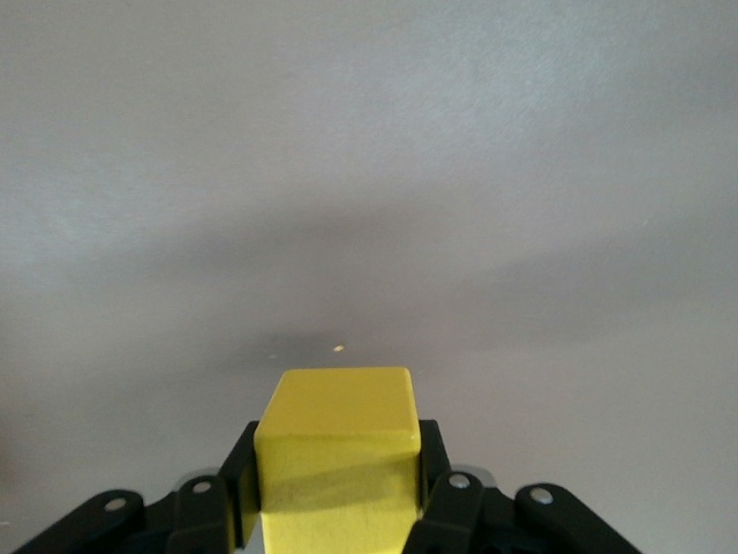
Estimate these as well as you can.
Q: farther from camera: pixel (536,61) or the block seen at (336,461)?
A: pixel (536,61)
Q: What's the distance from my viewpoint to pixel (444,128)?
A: about 0.256 metres
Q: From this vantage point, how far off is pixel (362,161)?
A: about 0.264 metres
